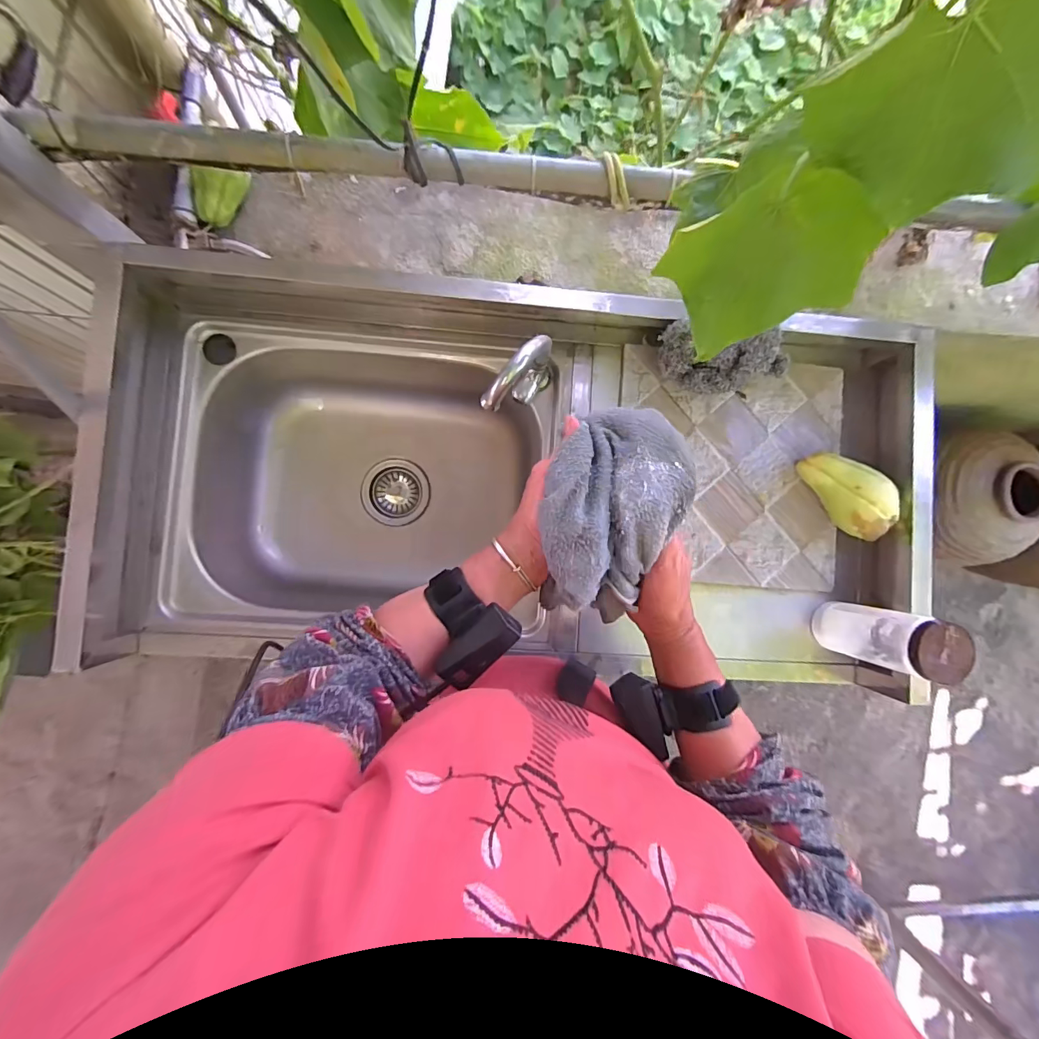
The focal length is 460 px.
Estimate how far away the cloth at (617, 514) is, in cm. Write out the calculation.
Endpoints: (611, 408), (611, 623)
Physical span ≈ 17.1 cm
Apparent span = 623 - 408 = 215 px
Depth = focal length × physical span / apparent span = 460 × 17.1 / 215 = 36.6 cm
